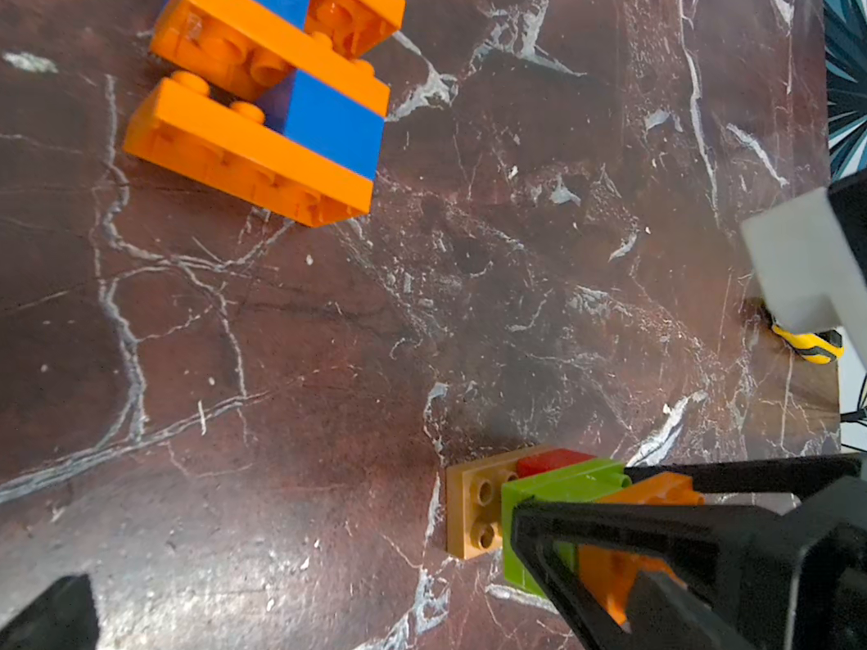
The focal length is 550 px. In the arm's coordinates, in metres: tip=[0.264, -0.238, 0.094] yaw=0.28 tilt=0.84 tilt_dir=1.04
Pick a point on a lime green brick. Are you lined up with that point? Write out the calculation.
Lime green brick: pixel (587, 480)
Spot straight below the gripper: (184, 491)
Error right in the picture ≈ 0.138 m
Error up in the picture ≈ -0.011 m
Picture right, in the arm's axes = (cos(yaw), sin(yaw)) = (cos(0.28), sin(0.28)) = (0.961, 0.276)
Picture up, in the arm's axes = (-sin(yaw), cos(yaw)) = (-0.276, 0.961)
Move = error right · picture right + error up · picture up = 0.138 · (0.961, 0.276) + (-0.011) · (-0.276, 0.961) = (0.136, 0.028) m
Target = tip + move = (0.264, -0.238) + (0.136, 0.028) = (0.400, -0.210) m
Distance to move = √(0.136² + 0.028²) = 0.139 m
Lined up (within 0.02 m)? 0.139 ≥ 0.02, so no
